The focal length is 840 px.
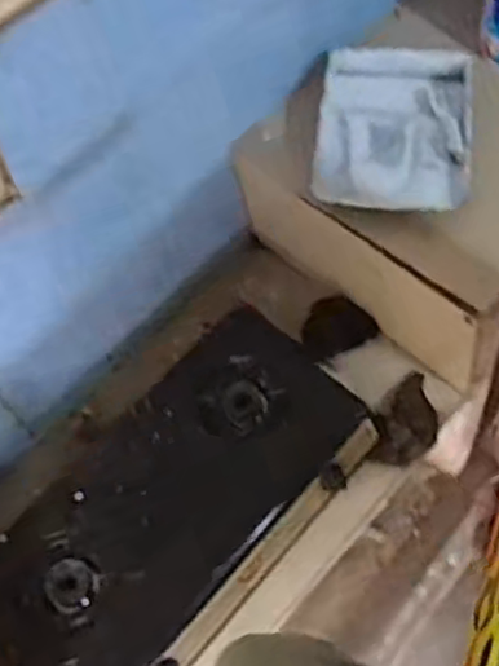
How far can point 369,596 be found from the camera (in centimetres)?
200.6

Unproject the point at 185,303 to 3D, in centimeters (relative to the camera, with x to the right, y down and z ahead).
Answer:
(-12.8, -6.2, 175.2)

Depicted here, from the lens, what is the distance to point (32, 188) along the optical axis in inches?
50.59

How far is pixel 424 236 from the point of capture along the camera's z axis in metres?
1.520

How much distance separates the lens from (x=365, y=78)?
1.611 meters

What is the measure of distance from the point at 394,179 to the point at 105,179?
1.643 ft

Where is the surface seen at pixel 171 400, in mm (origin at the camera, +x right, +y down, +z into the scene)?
(-139, 121, 1552)

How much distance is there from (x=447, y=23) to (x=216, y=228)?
0.659m

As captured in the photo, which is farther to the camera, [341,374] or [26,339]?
[341,374]

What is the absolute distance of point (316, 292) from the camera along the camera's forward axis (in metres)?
1.761

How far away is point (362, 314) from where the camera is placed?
1741mm

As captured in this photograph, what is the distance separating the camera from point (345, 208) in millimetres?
1523

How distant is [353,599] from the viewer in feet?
6.586

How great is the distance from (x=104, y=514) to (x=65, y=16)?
2.640 ft

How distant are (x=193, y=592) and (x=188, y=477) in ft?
0.640

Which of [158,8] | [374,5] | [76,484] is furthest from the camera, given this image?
[374,5]

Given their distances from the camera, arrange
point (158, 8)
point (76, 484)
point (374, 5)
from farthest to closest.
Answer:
1. point (374, 5)
2. point (76, 484)
3. point (158, 8)

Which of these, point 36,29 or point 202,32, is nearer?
point 36,29

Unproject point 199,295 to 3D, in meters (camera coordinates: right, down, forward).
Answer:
(-0.101, -0.079, 1.769)

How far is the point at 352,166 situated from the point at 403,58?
0.861 ft

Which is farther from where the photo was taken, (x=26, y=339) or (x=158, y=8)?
(x=26, y=339)

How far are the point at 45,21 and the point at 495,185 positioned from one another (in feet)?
3.273

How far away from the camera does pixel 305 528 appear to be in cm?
147.5
